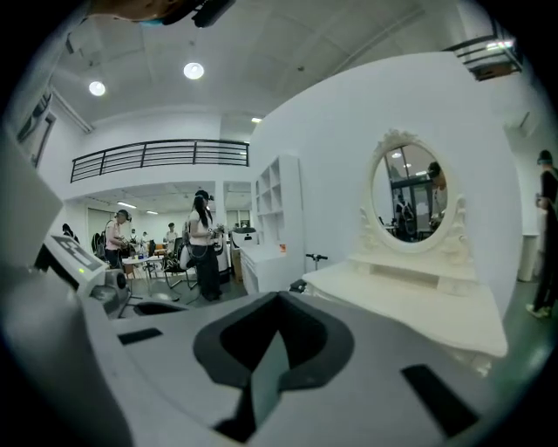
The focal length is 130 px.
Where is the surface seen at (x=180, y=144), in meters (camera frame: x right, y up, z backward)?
(-2.614, 2.094, -2.593)

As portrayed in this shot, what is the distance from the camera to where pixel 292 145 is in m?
1.503

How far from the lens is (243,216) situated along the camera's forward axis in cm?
472.2

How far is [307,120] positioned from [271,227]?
149.0 cm

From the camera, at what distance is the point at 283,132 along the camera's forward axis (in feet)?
5.460

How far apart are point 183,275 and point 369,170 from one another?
390.9cm

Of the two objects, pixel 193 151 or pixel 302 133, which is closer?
pixel 302 133

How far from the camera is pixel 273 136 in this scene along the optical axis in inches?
76.63

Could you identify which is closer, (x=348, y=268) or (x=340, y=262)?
(x=348, y=268)

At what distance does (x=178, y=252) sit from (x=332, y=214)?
2.559 meters

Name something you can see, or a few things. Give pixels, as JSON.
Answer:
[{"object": "tabletop", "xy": [418, 301]}]

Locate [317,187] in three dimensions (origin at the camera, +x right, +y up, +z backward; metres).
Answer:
(0.349, 0.361, -1.196)

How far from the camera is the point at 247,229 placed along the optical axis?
276.6cm

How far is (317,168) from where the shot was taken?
3.834ft

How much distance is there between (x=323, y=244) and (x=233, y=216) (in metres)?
4.223

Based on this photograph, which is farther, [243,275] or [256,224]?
[256,224]

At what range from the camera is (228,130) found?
3591 mm

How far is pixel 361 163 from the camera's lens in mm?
780
